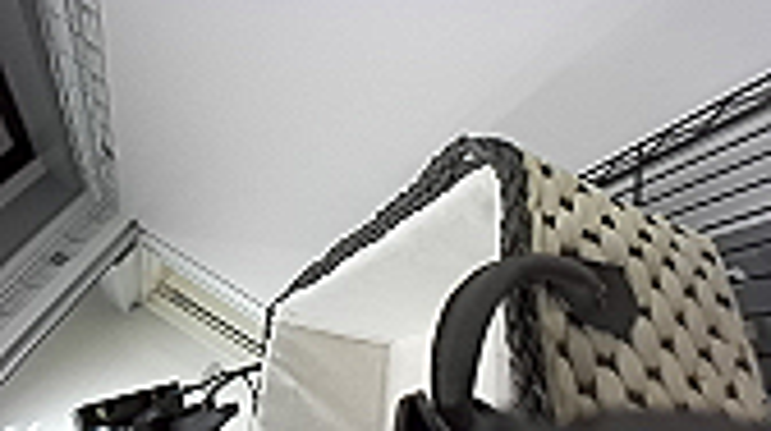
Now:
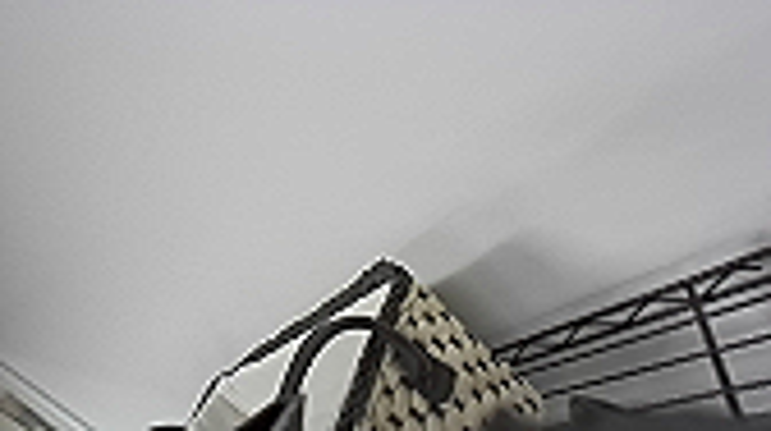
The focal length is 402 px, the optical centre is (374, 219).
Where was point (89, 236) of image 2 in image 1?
[249, 99]
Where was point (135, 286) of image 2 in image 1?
[291, 143]
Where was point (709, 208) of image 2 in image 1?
out of view
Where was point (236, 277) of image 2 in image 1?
[393, 110]
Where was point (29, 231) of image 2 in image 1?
[193, 107]
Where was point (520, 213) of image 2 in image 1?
out of view
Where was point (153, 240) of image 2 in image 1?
[312, 89]
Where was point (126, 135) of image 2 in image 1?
out of view
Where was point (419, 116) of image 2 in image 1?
out of view
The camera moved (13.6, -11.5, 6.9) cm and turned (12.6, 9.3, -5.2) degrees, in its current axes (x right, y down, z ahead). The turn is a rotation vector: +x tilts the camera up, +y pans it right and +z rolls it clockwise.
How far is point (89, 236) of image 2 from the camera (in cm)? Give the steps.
In image 1: (249, 99)
Lens distortion: small
Corrected for the turn = (249, 99) rotated by (-12.6, -9.3, 5.2) degrees = (188, 172)
Parallax in x = 188 − 89 = 99 px
Pixels from centre = 188 − 374 = -186 px
Depth = (focal length × move right − pixels from centre × move ahead) ÷ parallax = (402 × 13.6 − (-186) × 6.9) ÷ 99 = (5467.2 − (-1283.4)) ÷ 99 = 6750.6 ÷ 99 = 68.2 cm
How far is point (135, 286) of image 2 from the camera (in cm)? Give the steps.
In image 1: (291, 143)
Lens distortion: small
Corrected for the turn = (291, 143) rotated by (-12.6, -9.3, 5.2) degrees = (226, 221)
Parallax in x = 226 − 135 = 91 px
Pixels from centre = 226 − 374 = -148 px
Depth = (focal length × move right − pixels from centre × move ahead) ÷ parallax = (402 × 13.6 − (-148) × 6.9) ÷ 91 = (5467.2 − (-1021.2)) ÷ 91 = 6488.4 ÷ 91 = 71.3 cm
